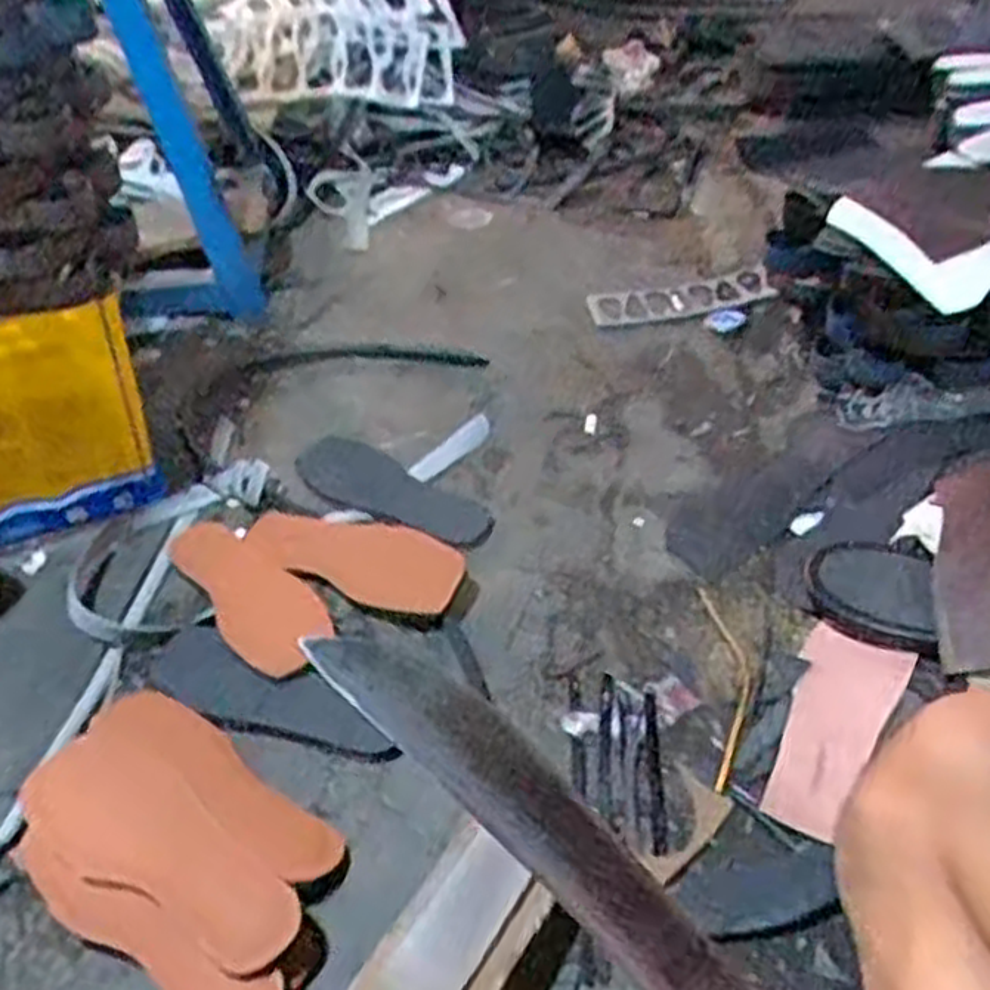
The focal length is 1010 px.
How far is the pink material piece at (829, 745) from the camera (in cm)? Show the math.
Endpoints: (864, 642), (797, 832)
Real size ~ 16.3 cm
Size in the image = sqrt((864 - 797)**2 + (832 - 642)**2) = 201 px
Distance = focal length * real size / size in the image = 1010 * 16.3 / 201 = 81.9 cm
